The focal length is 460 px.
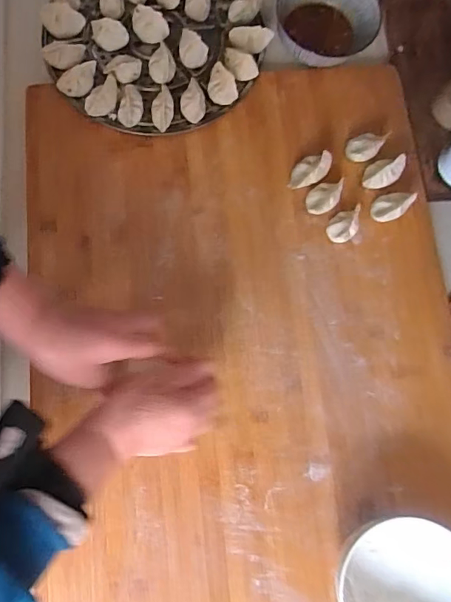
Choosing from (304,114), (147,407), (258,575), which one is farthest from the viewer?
(304,114)

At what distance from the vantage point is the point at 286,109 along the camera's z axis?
22.44 inches

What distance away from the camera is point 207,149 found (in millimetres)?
534

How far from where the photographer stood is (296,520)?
485 millimetres

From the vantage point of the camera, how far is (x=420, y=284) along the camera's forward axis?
1.885 feet

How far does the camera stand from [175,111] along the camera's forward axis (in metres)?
0.533

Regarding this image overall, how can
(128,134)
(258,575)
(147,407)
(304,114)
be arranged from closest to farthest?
(147,407)
(258,575)
(128,134)
(304,114)

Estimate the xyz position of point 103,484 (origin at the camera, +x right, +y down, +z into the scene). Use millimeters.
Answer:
(-123, 179, 444)

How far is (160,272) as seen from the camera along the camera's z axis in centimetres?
49.5

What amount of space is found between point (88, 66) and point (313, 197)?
0.958 ft

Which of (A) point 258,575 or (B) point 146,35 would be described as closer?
(A) point 258,575

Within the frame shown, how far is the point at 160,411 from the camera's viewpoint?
0.358 meters

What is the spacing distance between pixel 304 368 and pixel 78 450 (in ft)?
0.856

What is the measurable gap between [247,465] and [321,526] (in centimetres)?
8.7

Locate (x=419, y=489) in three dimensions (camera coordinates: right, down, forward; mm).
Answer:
(180, 185, 528)

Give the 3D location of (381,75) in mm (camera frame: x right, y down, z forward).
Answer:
(171, -268, 595)

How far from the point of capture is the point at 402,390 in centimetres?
53.8

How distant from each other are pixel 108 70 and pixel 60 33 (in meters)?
0.094

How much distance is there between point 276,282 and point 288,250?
1.56 inches

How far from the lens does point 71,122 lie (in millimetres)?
501

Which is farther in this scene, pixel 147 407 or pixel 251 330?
pixel 251 330

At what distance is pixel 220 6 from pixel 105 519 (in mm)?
617

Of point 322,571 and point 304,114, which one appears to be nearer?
point 322,571
